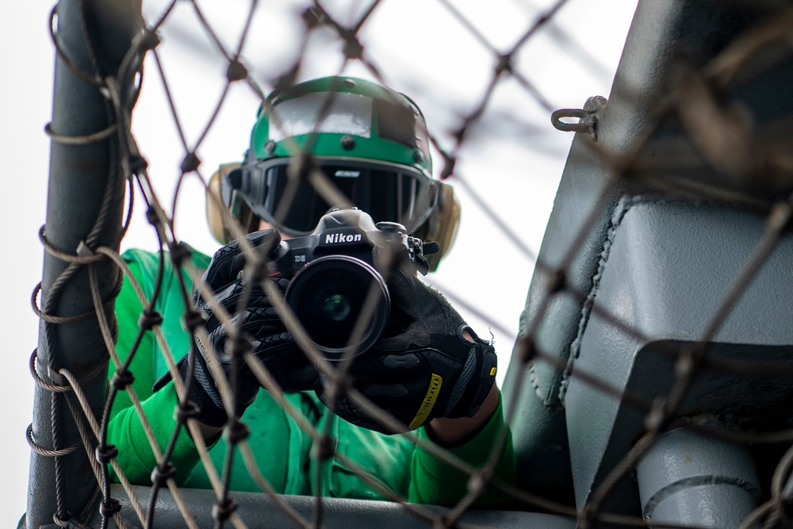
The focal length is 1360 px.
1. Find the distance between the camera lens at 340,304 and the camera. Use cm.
106.0
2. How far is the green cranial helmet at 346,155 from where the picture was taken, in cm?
153.9
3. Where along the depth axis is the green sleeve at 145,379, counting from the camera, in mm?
1404
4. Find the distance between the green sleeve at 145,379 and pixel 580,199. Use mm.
513
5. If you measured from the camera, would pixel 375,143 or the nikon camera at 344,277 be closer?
nikon camera at 344,277
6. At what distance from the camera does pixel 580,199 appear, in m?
1.157
